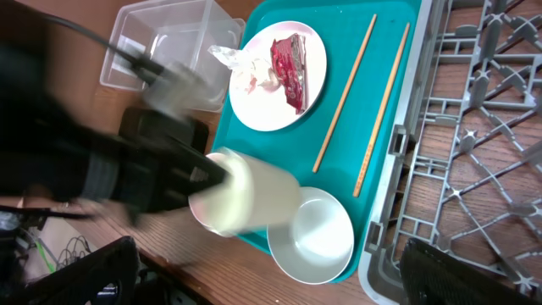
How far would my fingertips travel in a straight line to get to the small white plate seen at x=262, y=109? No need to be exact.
Around 15 inches.
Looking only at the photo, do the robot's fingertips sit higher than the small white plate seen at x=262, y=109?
No.
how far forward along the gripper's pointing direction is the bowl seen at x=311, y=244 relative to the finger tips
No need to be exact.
Around 9 inches.
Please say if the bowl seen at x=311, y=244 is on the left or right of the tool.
Right.
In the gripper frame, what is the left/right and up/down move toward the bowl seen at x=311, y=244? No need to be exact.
Right by 2 inches / down by 8 inches.
